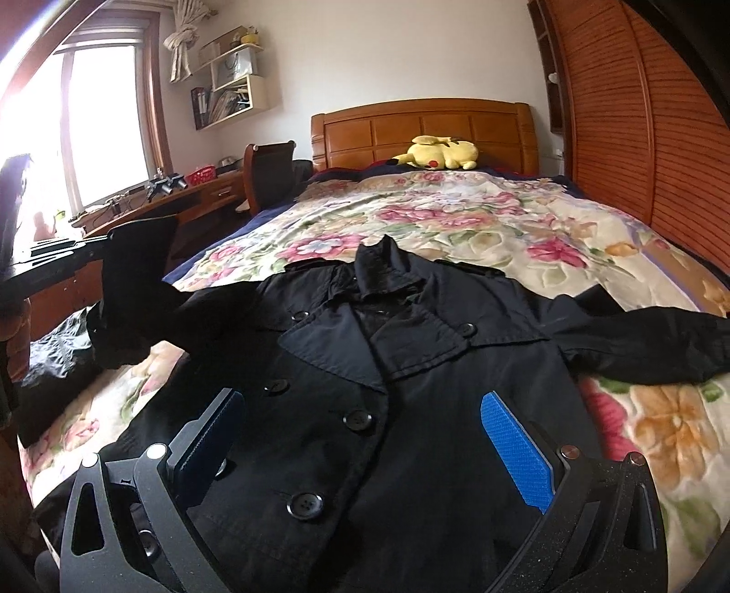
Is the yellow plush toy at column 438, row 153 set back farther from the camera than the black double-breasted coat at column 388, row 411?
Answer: yes
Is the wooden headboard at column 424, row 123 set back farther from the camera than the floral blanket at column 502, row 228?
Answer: yes
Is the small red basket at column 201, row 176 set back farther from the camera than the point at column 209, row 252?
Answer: yes
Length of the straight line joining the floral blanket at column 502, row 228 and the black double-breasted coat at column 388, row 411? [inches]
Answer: approximately 22.3 inches
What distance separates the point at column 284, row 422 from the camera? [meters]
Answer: approximately 0.224 meters
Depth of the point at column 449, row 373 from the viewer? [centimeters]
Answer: approximately 25.4 centimeters
